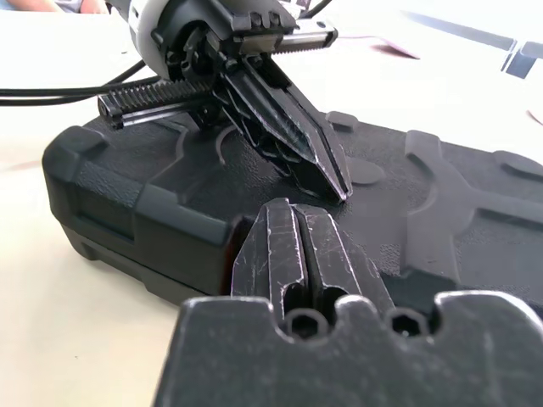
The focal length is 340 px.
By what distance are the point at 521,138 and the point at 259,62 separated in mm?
370

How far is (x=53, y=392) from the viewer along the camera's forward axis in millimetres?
120

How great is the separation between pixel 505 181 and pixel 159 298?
0.184 m

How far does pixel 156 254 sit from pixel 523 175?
193mm

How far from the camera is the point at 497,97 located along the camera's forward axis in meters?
0.485

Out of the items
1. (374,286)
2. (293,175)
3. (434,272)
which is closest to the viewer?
(374,286)

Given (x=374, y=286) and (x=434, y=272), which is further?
(x=434, y=272)

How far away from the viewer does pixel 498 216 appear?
0.149 m

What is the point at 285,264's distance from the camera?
0.067 m

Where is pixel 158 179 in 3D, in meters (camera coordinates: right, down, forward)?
(-0.043, -0.008, 0.129)

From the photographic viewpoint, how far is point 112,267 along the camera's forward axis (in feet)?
0.541

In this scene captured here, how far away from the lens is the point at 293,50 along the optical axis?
0.535ft

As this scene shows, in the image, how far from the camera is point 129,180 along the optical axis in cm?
12.7

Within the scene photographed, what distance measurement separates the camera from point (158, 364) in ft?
0.433

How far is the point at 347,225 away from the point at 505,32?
3.046 ft

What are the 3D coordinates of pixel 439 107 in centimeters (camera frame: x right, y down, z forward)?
(21.9, -11.8, 42.6)

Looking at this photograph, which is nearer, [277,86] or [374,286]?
[374,286]

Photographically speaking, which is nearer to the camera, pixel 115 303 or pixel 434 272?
pixel 434 272

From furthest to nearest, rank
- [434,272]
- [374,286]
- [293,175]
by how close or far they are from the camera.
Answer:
[293,175] > [434,272] > [374,286]

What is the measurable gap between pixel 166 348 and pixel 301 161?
95 mm

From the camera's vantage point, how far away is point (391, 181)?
0.156 meters

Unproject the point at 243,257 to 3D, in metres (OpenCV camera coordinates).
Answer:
(-0.006, 0.012, 0.073)

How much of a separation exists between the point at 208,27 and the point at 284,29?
0.033 m
